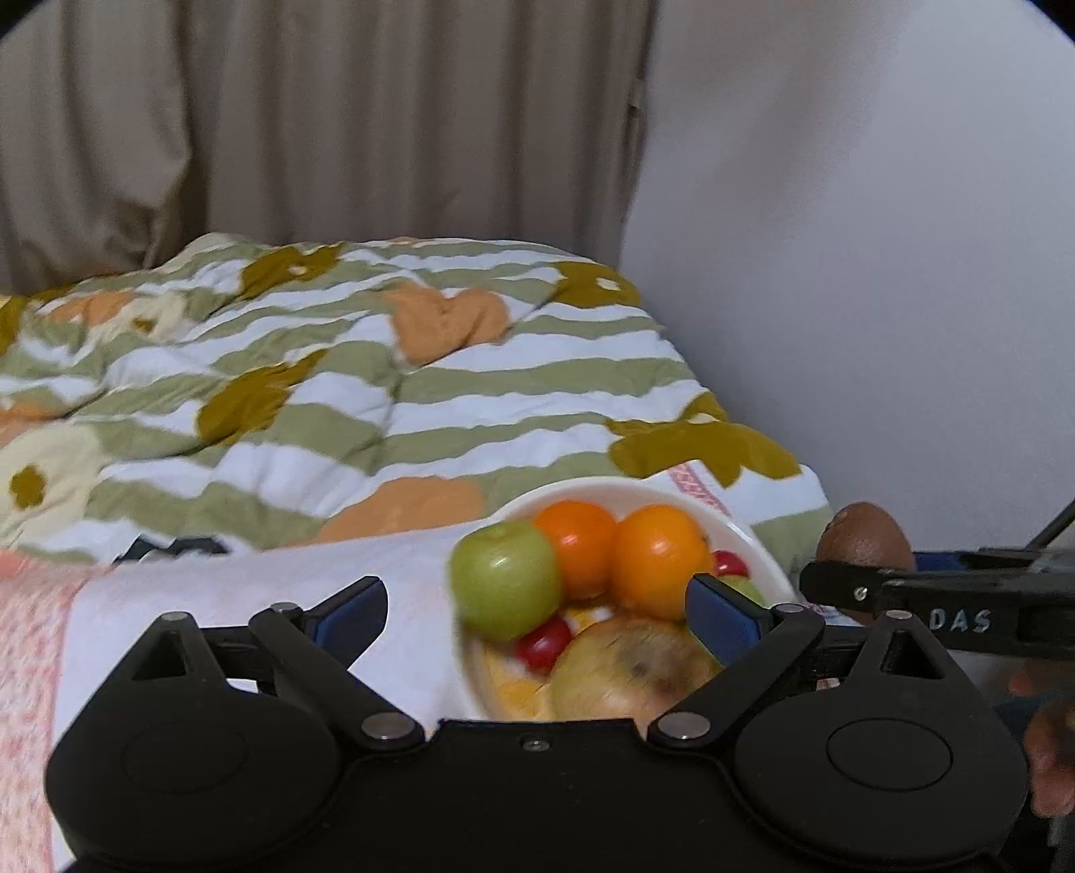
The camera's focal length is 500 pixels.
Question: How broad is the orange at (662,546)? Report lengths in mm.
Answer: 47 mm.

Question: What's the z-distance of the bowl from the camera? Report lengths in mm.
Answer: 235 mm.

